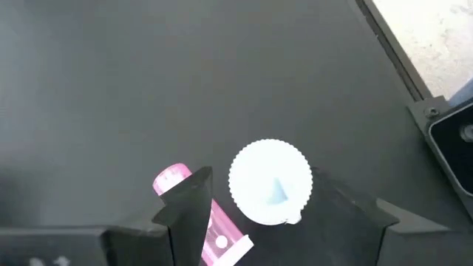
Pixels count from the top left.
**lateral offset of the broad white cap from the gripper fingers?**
2 millimeters to the right.

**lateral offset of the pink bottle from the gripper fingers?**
16 millimeters to the left.

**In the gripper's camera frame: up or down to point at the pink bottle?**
Down.

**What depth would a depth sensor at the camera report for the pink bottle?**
122 millimeters.

